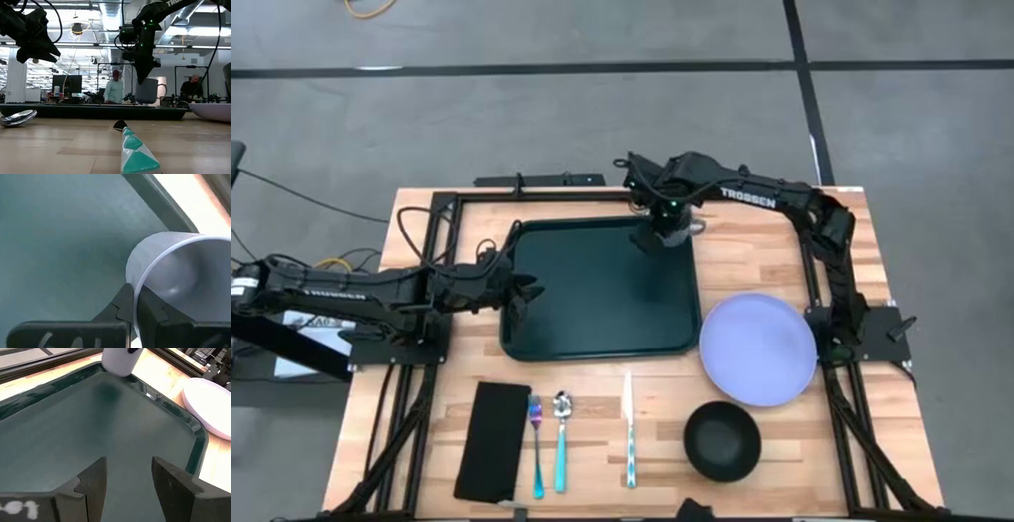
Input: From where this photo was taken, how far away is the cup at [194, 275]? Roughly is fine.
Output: Approximately 16 cm.
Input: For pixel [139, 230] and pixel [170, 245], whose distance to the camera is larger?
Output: Pixel [139, 230] is the more distant one.
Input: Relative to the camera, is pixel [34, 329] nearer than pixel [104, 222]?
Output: yes
